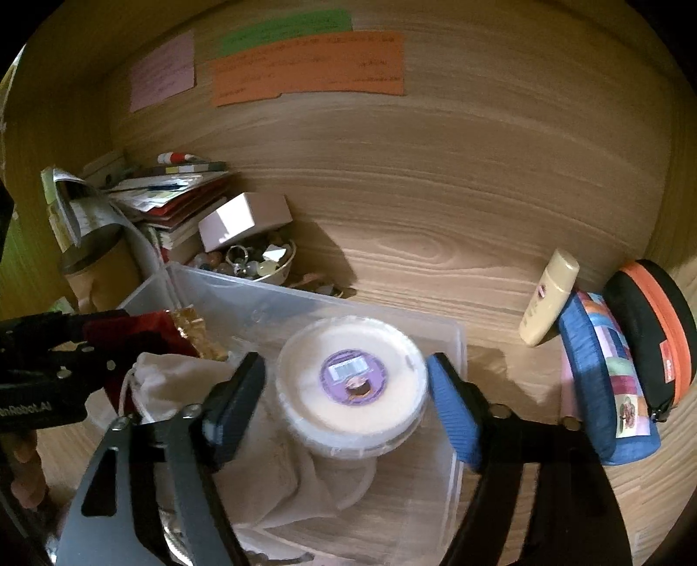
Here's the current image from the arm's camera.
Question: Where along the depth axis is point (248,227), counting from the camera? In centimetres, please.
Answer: I'd estimate 22.2 centimetres.

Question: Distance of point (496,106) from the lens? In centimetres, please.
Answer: About 16.2 centimetres.

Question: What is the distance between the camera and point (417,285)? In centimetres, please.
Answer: About 29.3 centimetres.

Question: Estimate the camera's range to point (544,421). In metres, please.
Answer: I'd say 0.164 metres.

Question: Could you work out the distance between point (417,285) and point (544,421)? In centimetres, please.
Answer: Just about 19.8 centimetres.

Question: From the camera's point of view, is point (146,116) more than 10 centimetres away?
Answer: yes

